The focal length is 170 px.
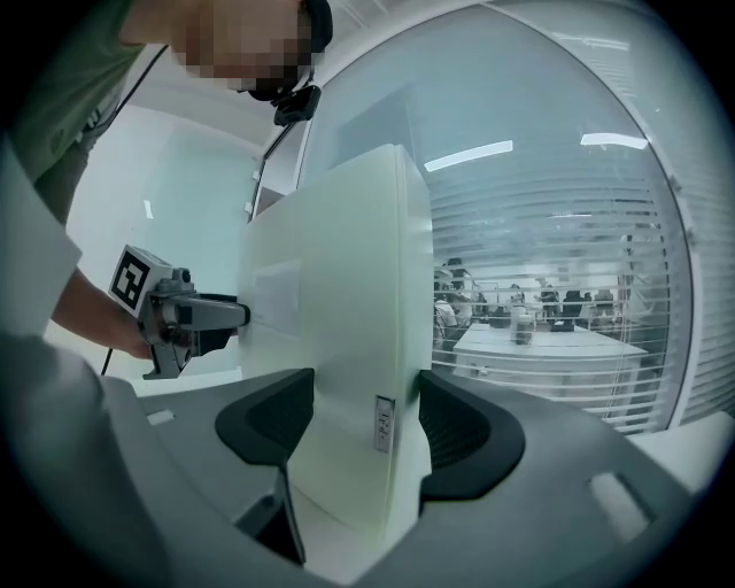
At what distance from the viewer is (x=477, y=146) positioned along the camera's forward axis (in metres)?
0.266

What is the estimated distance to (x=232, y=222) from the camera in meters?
1.240

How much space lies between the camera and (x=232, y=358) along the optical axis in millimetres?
1134

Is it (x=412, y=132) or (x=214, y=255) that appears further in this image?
(x=214, y=255)

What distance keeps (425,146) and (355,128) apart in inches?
14.17

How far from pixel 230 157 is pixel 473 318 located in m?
2.243

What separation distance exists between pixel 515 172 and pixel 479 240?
15.2 cm

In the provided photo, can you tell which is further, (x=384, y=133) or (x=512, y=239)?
(x=384, y=133)

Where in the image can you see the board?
(346, 346)

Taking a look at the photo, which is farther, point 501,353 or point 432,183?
point 432,183

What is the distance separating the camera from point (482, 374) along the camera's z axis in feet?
0.893

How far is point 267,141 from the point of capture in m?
1.370

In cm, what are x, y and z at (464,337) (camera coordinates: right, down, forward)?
(18.0, 9.2, 29.9)

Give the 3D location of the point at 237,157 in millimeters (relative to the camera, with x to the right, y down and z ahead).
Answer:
(-1330, -1312, 1236)

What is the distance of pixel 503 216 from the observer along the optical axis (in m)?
0.250

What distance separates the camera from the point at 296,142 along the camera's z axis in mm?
806

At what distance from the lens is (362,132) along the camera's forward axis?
0.486 m

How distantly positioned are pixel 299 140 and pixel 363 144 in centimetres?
64.5
